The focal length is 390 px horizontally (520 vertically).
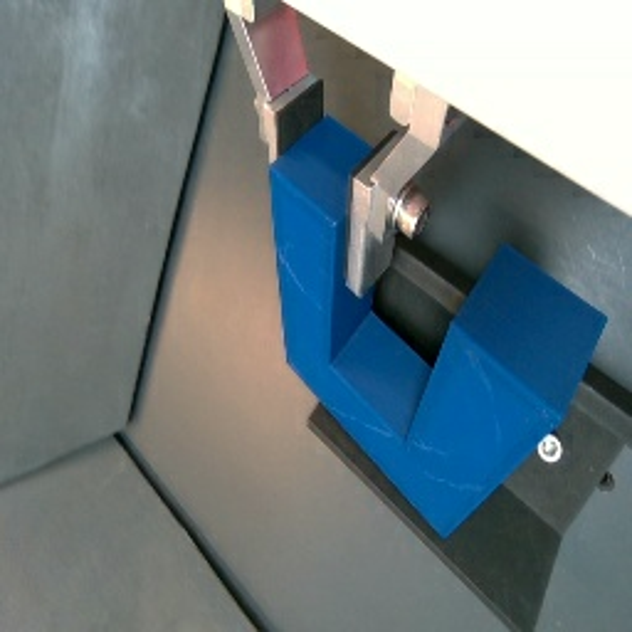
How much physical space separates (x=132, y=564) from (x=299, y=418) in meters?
0.169

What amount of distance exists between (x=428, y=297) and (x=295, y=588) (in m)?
0.178

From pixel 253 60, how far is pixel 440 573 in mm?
213

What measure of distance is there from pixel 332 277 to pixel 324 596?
19.1cm

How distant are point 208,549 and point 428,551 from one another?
0.570 feet

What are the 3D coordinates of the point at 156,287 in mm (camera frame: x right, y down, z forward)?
(-115, -16, 289)

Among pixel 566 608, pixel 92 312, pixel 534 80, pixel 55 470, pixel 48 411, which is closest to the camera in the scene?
pixel 534 80

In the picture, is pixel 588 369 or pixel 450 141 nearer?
pixel 588 369

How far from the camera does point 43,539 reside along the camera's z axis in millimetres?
306

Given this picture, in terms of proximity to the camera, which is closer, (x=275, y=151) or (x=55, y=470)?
(x=275, y=151)

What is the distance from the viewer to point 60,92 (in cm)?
23.4

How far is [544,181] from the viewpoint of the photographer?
0.172 meters

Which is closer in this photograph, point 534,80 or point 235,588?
point 534,80

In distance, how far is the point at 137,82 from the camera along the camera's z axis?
0.240 m

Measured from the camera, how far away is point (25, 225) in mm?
256

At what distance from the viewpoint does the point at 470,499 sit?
0.446 feet

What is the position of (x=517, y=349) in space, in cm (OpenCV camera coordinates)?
(5.3, 0.6, 9.8)

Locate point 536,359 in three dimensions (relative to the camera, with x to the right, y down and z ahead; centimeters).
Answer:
(5.7, 0.8, 9.6)

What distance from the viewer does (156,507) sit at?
0.312 m

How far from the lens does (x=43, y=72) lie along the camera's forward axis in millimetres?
228

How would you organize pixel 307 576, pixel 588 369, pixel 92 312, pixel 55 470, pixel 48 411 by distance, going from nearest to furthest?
pixel 588 369
pixel 307 576
pixel 92 312
pixel 48 411
pixel 55 470

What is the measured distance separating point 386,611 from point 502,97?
23.4 centimetres

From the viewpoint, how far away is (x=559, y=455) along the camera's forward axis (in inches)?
6.62
